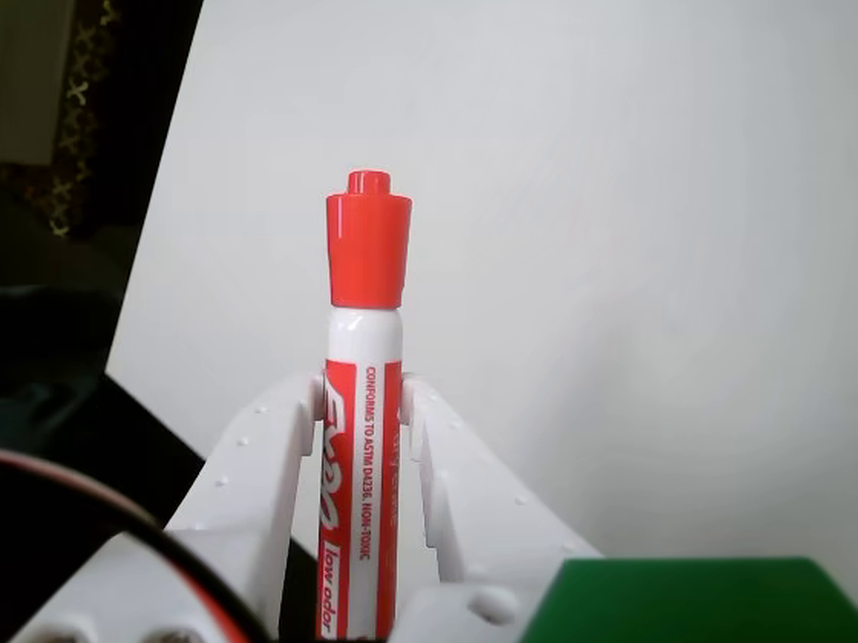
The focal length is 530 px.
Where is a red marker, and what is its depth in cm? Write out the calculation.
Position in the image: (365, 218)
Endpoints: (327, 404), (398, 406)
Size in pixels = sqrt((398 - 327)^2 + (406 - 404)^2) = 71 px
Real size: about 1.9 cm
Depth = focal length * real size / size in pixels = 530 * 1.9 / 71 = 14.2 cm
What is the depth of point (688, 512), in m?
0.25
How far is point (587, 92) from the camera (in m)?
0.24
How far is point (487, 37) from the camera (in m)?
0.26
